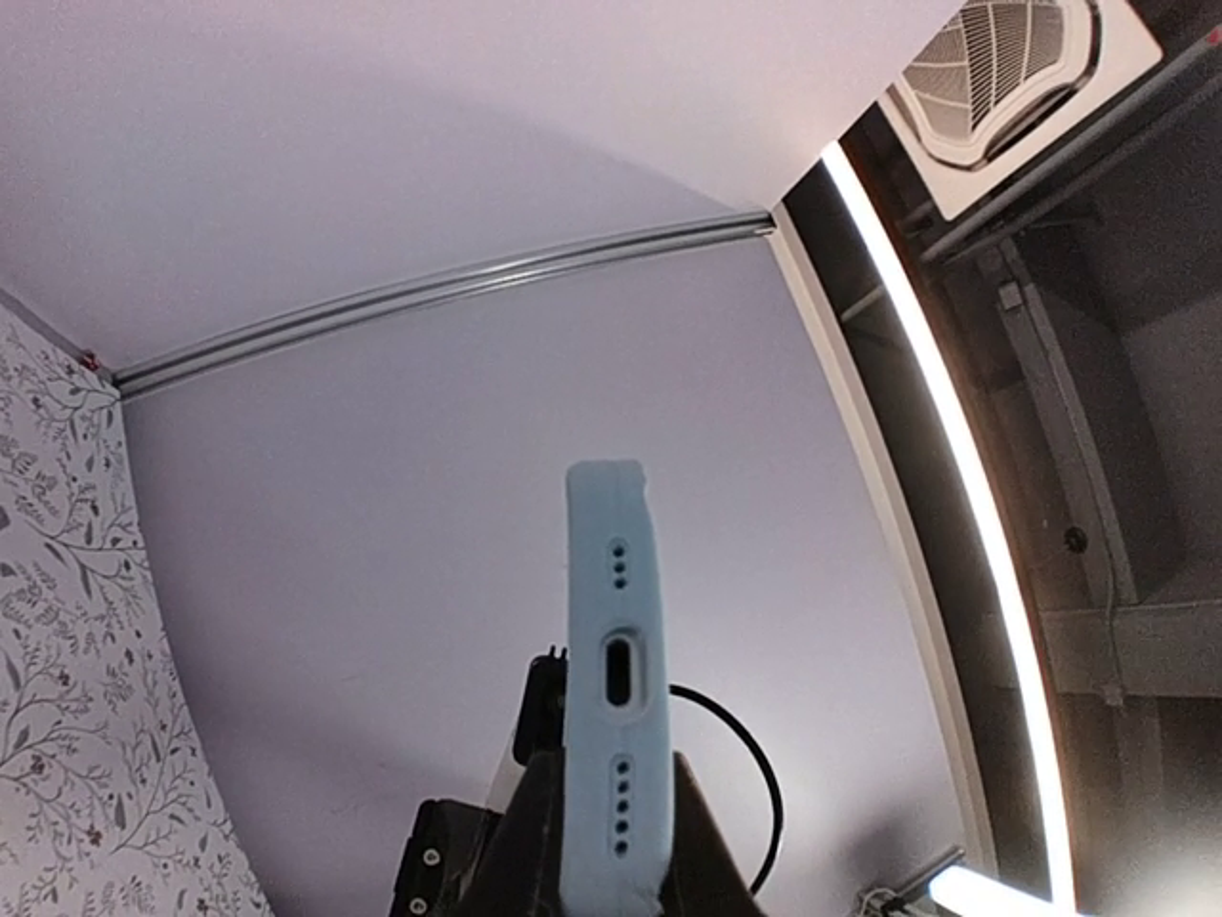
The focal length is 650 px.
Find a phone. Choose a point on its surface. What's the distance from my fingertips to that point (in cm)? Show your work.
Where the fingertips would meet: pixel (607, 778), depth ≈ 9.4 cm
Phone: pixel (617, 702), depth ≈ 7.5 cm
Ahead = object depth − fingertip depth = 7.5 − 9.4 = -1.9 cm
Right of the fingertips ≈ 0.1 cm
Down from the fingertips ≈ -2.1 cm
Total distance = √(ahead² + right² + down²) = √((-1.9)² + 0.1² + (-2.1)²) = 2.8 cm
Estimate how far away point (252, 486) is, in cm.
70.0
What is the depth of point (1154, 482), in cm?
188.7
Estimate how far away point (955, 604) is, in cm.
252.8
